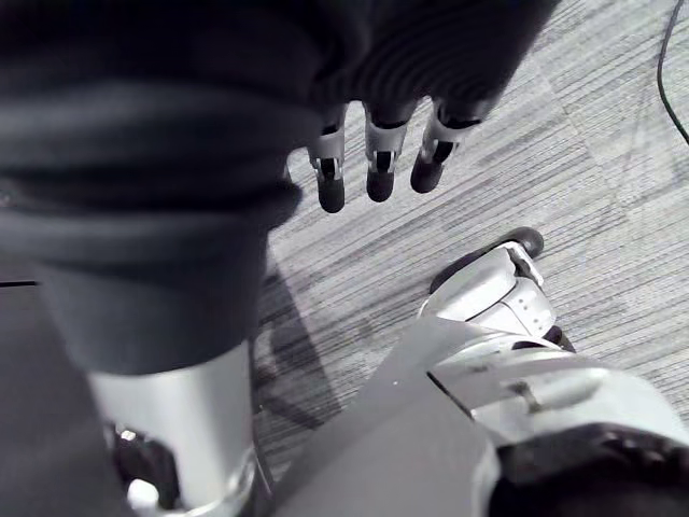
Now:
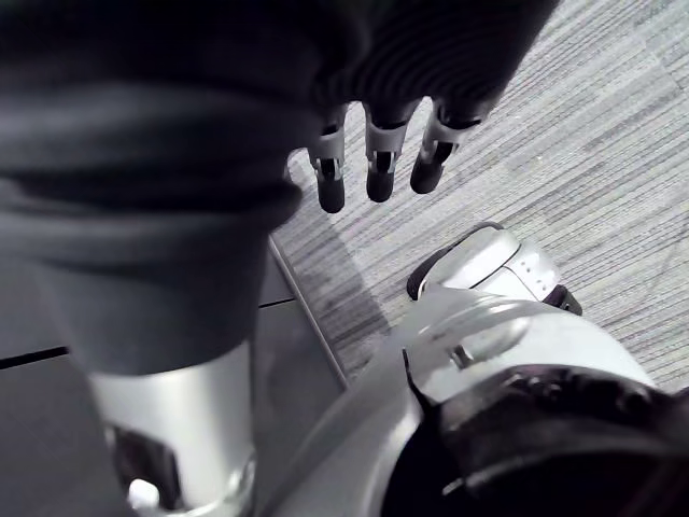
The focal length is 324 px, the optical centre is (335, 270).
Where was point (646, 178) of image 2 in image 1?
[529, 194]
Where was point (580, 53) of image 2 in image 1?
hidden
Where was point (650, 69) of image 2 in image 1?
[542, 94]
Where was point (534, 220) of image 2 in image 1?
[432, 225]
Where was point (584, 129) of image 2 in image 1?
[480, 146]
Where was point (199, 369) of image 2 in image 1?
on the gripper
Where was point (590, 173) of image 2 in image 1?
[482, 187]
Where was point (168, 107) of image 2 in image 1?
on the gripper
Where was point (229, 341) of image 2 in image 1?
on the gripper
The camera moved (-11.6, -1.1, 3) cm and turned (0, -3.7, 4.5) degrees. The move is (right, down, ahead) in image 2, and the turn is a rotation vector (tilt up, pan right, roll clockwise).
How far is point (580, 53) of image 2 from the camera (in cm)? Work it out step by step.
Same point in image 1: hidden, so can't triangulate
Depth ≈ 46.4 cm
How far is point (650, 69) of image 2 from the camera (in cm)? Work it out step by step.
Same point in image 1: (542, 94)
Lens distortion: too large to triangulate
Depth ≈ 43.4 cm
